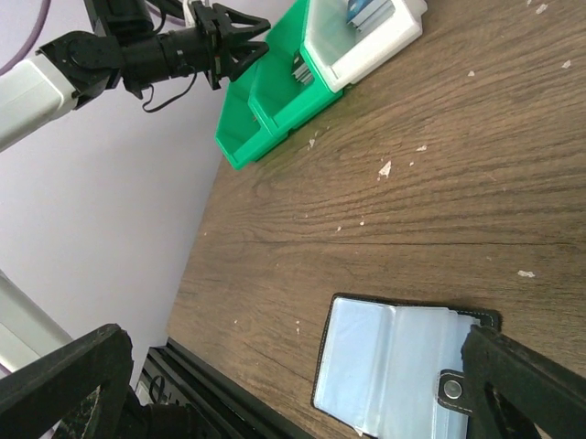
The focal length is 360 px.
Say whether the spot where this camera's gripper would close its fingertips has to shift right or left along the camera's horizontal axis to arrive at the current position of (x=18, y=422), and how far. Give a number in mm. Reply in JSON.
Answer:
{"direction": "left", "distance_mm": 47}

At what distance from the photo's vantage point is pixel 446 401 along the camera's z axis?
205mm

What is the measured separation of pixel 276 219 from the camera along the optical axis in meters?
0.502

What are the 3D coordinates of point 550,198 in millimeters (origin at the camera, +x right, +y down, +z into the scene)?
(166, -14, 226)

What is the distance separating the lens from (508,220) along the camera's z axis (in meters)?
0.242

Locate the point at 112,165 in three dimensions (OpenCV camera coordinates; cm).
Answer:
(-36.6, -10.9, 72.6)

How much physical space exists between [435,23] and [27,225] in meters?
0.717

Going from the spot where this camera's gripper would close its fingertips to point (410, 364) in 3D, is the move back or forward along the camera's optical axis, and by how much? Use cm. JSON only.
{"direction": "forward", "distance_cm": 14.7}

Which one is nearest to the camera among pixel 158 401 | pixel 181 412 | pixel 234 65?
pixel 181 412

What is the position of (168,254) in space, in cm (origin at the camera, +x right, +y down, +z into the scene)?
(-26.8, 7.7, 77.6)

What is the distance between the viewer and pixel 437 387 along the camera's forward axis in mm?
211

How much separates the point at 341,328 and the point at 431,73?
26.3cm

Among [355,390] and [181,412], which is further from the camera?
[181,412]

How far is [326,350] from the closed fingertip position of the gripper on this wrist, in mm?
244

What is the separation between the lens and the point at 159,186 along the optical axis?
77.8 centimetres

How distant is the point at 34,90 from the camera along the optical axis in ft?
1.241

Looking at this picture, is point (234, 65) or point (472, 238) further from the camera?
point (234, 65)

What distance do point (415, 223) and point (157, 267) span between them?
0.611 m

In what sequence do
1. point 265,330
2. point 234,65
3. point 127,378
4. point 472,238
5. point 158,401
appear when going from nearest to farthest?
point 127,378
point 472,238
point 265,330
point 234,65
point 158,401

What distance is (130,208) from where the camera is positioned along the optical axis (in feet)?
2.429

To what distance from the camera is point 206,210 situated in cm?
75.5

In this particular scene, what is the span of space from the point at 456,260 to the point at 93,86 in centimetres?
42.6

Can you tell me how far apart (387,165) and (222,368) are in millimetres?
340

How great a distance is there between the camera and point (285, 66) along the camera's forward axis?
0.573 m

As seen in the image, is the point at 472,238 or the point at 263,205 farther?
the point at 263,205

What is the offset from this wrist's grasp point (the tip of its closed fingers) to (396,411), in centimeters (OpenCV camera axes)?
(7.1, 9.8, 14.9)

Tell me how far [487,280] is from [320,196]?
0.747 ft
